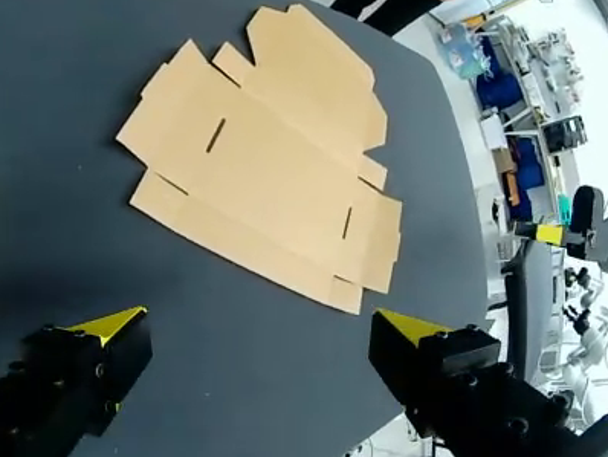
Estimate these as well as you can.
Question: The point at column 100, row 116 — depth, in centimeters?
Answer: About 22.6 cm.

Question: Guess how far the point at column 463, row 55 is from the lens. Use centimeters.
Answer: About 292.5 cm.

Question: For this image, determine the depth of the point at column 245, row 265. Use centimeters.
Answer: About 30.2 cm.

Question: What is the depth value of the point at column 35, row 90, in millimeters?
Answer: About 186 mm.

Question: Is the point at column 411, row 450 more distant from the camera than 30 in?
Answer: Yes.

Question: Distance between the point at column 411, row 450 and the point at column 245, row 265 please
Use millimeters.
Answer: About 2299 mm.

